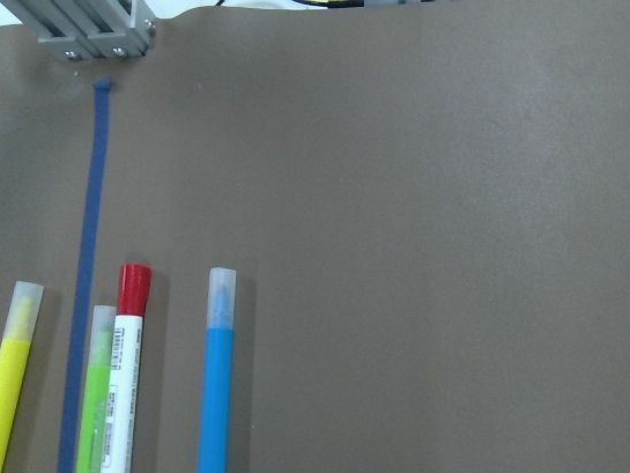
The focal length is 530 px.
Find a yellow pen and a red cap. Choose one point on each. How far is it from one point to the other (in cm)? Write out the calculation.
Yellow pen: pixel (28, 294), depth ≈ 33.3 cm
Red cap: pixel (133, 274), depth ≈ 31.9 cm
Difference in the image plane ≈ 7.3 cm
Depth difference = 33.3 - 31.9 = 1.4 cm
Straight-line distance = sqrt(difference in the image plane^2 + depth difference^2) = sqrt(7.3^2 + 1.4^2) = 7.4 cm
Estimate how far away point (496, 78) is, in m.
0.331
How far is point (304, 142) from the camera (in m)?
0.336
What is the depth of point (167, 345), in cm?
32.0
